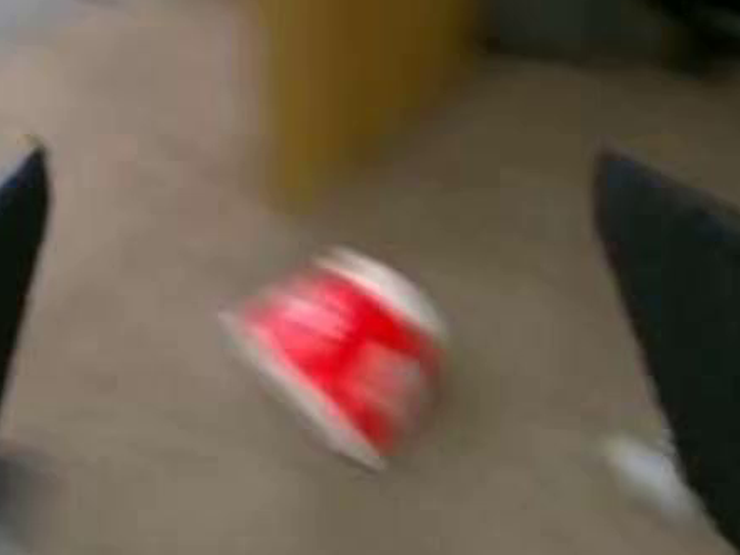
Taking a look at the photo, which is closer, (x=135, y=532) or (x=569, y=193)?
(x=135, y=532)

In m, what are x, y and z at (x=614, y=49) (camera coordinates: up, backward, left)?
(0.215, -1.045, -0.301)

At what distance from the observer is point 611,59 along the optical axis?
1.05 metres

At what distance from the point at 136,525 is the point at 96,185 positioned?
39.1 centimetres

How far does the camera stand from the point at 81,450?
61.3 centimetres

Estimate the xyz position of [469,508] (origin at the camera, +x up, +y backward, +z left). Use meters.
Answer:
(-0.119, -0.584, -0.066)

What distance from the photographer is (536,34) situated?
1.04 metres

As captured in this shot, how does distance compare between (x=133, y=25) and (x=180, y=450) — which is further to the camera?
(x=133, y=25)

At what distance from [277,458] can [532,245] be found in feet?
1.00

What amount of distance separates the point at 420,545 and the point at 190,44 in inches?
28.69

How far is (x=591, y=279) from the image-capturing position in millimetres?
756

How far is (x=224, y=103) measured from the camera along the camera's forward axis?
0.99 m

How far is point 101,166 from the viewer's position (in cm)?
89.8

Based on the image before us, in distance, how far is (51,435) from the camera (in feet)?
2.04

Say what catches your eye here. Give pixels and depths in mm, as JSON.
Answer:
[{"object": "red-white cup", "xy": [338, 351], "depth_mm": 636}]

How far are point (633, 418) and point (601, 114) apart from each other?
15.04 inches

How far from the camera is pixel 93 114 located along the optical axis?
3.217 feet

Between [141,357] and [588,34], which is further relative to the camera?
[588,34]
